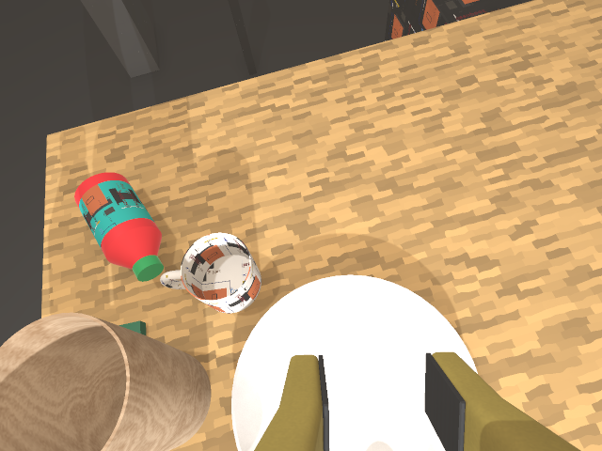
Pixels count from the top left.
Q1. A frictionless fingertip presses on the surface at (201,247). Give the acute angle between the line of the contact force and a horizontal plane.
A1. Approx. 1 degree.

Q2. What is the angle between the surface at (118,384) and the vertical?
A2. Approx. 3 degrees.

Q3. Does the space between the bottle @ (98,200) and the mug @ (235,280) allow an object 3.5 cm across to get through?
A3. Nope.

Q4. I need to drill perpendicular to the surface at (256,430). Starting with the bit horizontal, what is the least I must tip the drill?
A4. Approx. 60 degrees.

